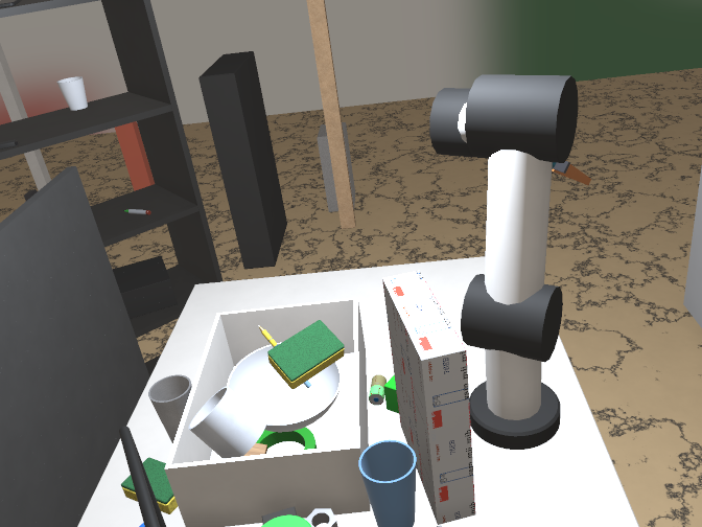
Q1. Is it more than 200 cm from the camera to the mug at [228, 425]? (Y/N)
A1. N

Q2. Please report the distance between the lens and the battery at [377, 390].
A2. 110.2 cm

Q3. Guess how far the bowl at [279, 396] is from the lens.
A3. 110.0 cm

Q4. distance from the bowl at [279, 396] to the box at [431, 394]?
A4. 39.7 cm

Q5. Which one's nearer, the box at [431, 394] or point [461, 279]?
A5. The box at [431, 394]

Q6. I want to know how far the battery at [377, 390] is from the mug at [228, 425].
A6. 29.0 cm

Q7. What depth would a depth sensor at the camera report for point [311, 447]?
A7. 100.4 cm

